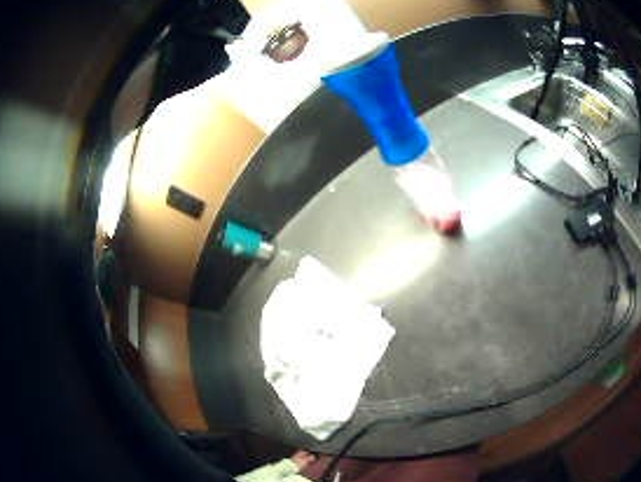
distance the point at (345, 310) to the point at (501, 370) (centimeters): 26
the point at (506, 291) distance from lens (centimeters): 15
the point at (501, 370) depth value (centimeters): 12
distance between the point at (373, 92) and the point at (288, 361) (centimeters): 45
